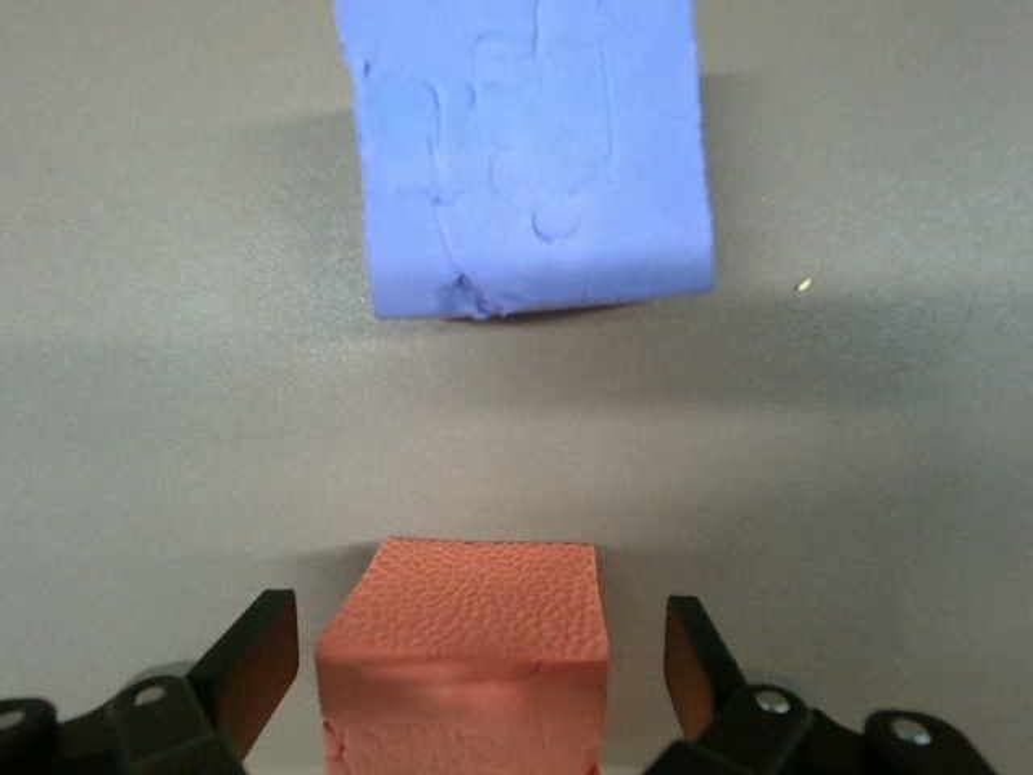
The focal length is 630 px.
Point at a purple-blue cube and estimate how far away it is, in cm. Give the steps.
Location: (533, 154)
Endpoints: (360, 164), (703, 135)
Apparent size = √((703 - 360)² + (164 - 135)²) = 344 px
Real size ≈ 5.9 cm
Distance from the camera = focal length · real size / apparent size = 630 · 5.9 / 344 = 10.8 cm
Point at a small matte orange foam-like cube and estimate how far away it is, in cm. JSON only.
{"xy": [465, 654], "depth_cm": 12.2}
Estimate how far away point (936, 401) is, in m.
0.166
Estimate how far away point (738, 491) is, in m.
0.172
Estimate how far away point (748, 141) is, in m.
0.161
